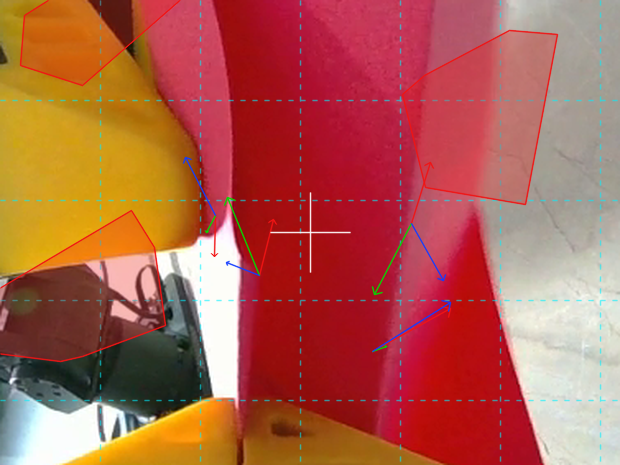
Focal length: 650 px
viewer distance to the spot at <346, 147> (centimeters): 8
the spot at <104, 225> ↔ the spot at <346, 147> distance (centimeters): 4
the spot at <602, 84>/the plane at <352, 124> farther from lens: spot at <602, 84>
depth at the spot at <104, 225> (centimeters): 9
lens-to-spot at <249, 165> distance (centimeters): 9
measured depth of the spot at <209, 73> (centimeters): 8
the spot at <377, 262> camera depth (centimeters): 9
